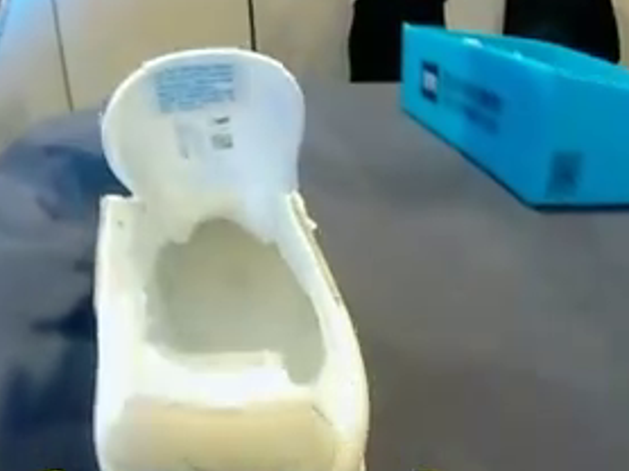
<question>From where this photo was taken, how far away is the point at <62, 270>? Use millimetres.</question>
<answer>About 337 mm</answer>
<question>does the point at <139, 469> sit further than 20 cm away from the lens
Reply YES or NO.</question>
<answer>NO</answer>
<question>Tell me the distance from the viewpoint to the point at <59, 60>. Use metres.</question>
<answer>About 1.720 m</answer>
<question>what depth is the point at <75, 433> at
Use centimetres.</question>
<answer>About 20.4 cm</answer>
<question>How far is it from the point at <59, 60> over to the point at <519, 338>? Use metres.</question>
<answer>About 2.037 m</answer>
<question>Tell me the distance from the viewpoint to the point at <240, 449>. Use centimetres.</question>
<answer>About 8.3 cm</answer>
